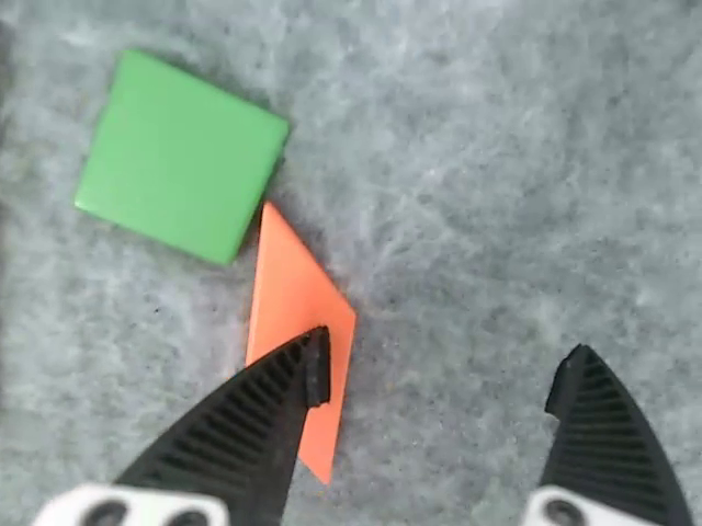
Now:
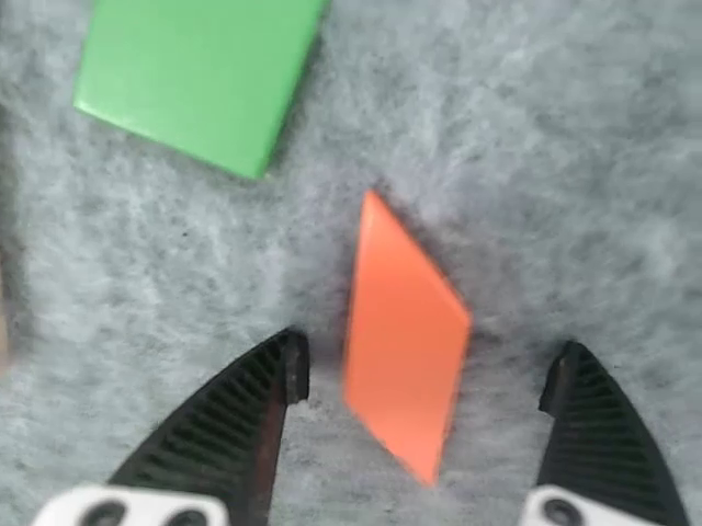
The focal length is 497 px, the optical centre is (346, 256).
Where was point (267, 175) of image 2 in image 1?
[234, 262]
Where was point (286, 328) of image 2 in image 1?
hidden
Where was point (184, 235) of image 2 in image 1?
[156, 311]
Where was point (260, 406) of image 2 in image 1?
on the gripper
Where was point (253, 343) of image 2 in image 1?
hidden
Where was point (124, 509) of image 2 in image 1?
on the gripper
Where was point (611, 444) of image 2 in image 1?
on the gripper
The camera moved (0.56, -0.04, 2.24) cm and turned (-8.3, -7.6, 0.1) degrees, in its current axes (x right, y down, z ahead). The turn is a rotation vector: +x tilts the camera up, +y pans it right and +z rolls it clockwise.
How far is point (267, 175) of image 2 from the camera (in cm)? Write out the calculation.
Same point in image 1: (234, 262)
Lens distortion: small
With the camera's turn undone = (234, 262) rotated by (8.3, 7.6, -0.1) degrees = (301, 190)
Parallax in x = 301 - 267 = 34 px
Pixels from centre = 301 - 346 = -45 px
Depth = (focal length · move right - pixels from centre · move ahead) / parallax = (497 · 0.56 - (-45) · 2.24) / 34 = (278.32 - (-100.8)) / 34 = 379.12 / 34 = 11.2 cm
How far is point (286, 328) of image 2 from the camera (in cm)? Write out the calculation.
Same point in image 1: hidden, so can't triangulate
Depth by eye ≈ 13.3 cm
